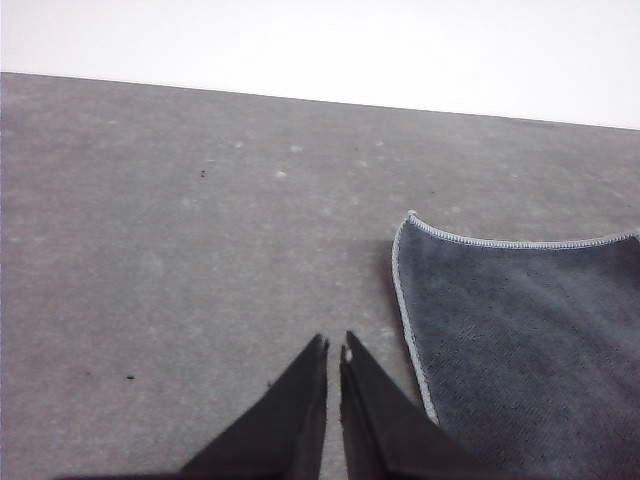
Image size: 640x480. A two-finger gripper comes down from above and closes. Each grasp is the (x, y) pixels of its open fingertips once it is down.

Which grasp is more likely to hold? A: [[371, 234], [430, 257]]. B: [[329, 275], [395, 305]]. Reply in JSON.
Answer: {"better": "A", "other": "misses"}

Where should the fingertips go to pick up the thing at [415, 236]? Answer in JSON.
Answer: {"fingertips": [[382, 237], [422, 252]]}

